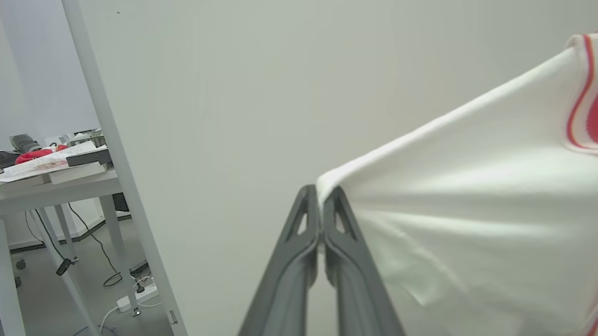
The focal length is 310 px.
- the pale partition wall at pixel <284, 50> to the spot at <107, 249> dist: 240.0 cm
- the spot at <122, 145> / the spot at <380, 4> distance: 49.9 cm
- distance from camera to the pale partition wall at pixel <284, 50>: 51.2 cm
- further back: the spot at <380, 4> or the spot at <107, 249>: the spot at <107, 249>
